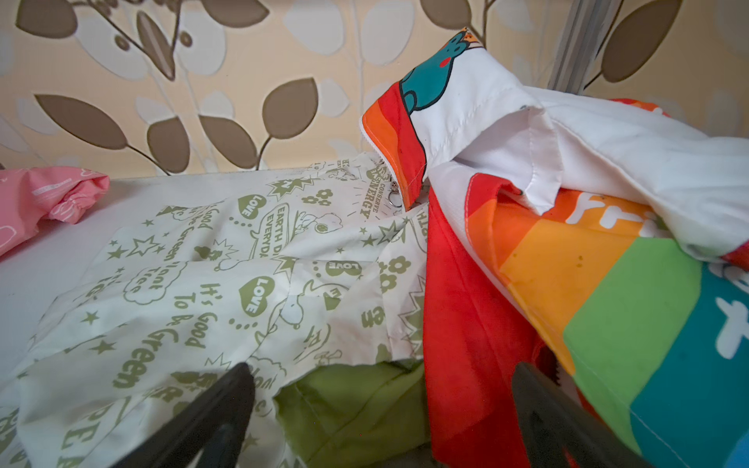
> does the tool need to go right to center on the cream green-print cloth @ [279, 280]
No
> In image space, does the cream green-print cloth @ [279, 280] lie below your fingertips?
No
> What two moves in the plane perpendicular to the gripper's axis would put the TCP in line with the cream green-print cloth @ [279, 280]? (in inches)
Left: 3.0in, down: 1.6in
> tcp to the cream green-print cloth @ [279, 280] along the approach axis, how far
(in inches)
4.2in
